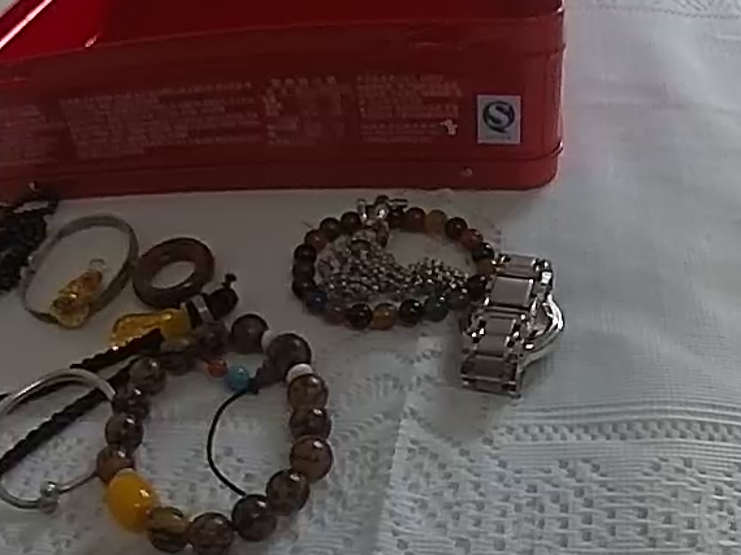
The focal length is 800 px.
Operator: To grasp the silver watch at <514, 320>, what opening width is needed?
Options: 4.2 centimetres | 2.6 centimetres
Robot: 2.6 centimetres
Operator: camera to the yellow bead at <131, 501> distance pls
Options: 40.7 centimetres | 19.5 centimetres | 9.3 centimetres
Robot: 19.5 centimetres
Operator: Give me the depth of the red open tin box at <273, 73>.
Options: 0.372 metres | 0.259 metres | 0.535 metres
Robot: 0.259 metres
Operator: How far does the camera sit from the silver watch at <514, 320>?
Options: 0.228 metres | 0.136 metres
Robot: 0.228 metres
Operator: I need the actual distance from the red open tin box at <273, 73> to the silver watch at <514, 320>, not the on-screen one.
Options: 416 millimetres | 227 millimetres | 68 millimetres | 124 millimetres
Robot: 124 millimetres
